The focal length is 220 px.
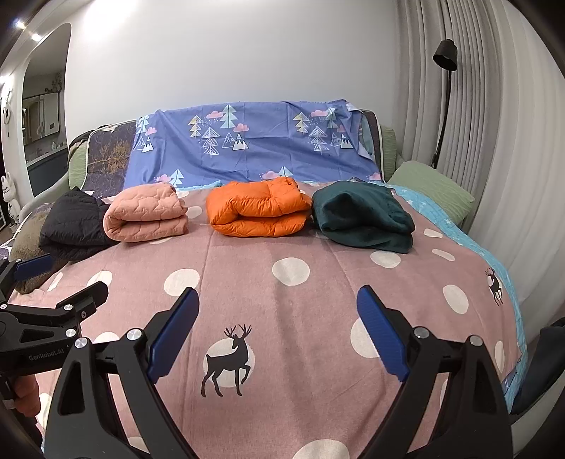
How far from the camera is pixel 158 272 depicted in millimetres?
378

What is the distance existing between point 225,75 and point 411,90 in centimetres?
119.8

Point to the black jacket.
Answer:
(73, 226)

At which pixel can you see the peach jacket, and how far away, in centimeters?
(144, 211), 43.3 centimeters

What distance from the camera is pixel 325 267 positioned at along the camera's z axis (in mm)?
401

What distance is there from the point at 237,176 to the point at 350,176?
0.61 metres

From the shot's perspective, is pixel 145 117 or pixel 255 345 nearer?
pixel 255 345

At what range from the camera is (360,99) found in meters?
1.19

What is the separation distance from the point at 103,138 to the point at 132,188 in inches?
41.19

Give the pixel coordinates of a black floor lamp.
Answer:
[447, 56]

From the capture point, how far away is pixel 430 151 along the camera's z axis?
3.283 ft

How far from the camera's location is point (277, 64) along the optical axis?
1.05 meters

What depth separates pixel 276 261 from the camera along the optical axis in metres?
0.42

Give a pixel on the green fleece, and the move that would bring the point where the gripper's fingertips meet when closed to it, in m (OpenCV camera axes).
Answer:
(363,219), offset (0.188, -0.053, 0.324)

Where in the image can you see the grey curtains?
(494, 123)

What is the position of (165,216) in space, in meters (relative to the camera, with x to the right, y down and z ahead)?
(-0.272, -0.024, 0.463)

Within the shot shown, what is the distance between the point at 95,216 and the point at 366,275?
68.1cm

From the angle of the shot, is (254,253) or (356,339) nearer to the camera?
(356,339)

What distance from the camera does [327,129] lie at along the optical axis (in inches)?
43.47

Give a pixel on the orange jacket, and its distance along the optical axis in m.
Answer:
(257,208), 0.471 m

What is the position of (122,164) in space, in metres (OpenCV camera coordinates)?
(-0.972, -0.388, 1.033)

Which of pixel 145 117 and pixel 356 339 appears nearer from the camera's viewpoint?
pixel 356 339

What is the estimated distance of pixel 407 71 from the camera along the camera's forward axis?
3.254 ft
